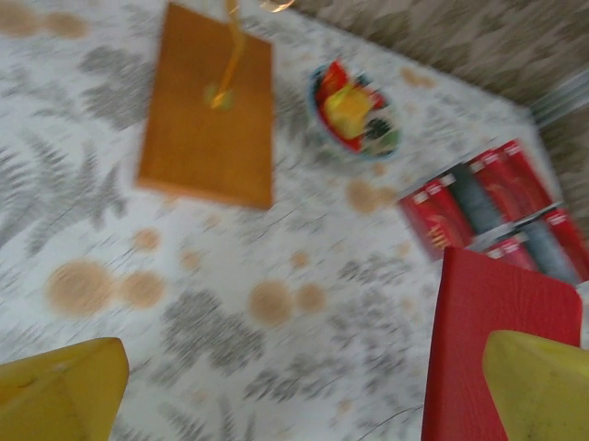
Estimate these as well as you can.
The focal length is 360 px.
Prompt: Which way is the red cover @ [488, 294] from the fingertips, left or right, and how far? Report lengths in centimetres.
Response: Close to 8.3 cm right.

Prompt: How far does the TCP still need to travel forward to reach the level of the red cover @ [488, 294]? Report lengths in centimetres.
Response: Still 5.9 cm.

